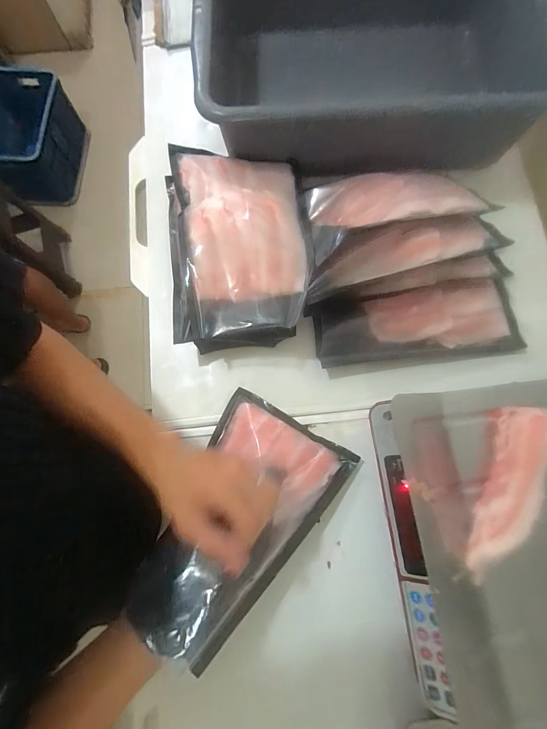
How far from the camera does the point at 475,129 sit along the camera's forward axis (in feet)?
1.49

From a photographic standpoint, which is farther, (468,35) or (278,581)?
(468,35)

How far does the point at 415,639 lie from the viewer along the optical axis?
1.257 feet

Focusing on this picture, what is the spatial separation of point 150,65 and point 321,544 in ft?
3.00

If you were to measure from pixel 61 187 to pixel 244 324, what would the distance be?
2001mm

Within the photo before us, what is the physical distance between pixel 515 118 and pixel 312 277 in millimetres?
345

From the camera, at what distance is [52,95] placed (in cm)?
164.5

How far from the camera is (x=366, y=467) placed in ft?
1.50

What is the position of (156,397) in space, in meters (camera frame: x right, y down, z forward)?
(-0.180, 0.051, 0.502)

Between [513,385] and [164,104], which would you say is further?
[164,104]

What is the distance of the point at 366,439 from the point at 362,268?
237 millimetres

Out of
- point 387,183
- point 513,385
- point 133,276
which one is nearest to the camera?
point 513,385

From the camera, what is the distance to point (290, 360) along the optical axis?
49.5 cm

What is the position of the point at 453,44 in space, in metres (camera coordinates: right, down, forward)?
(0.338, -0.602, 0.613)

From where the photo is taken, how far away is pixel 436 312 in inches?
18.52

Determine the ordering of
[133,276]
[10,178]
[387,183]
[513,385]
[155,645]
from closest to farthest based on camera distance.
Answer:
1. [155,645]
2. [513,385]
3. [387,183]
4. [133,276]
5. [10,178]

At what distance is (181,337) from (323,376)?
0.21 meters

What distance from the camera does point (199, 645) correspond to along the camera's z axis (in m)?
0.32

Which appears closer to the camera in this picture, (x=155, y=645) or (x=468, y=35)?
(x=155, y=645)

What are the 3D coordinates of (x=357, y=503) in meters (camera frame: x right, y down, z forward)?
(0.117, 0.192, 0.453)

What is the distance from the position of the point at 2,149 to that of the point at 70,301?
0.85m

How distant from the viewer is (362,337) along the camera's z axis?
464 mm

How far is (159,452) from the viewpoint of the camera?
1.200 ft
